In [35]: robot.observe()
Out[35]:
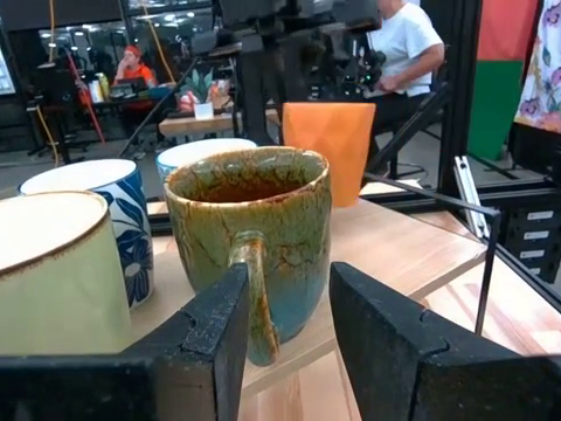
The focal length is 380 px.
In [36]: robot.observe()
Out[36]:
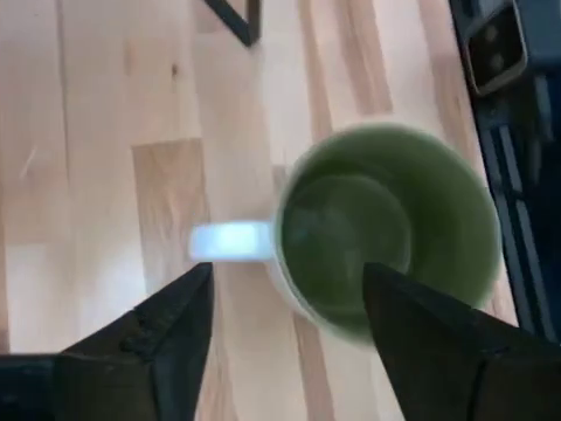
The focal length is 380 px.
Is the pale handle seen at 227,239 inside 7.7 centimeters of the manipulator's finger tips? No
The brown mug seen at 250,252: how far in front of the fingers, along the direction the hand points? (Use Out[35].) 6.0 centimeters more.
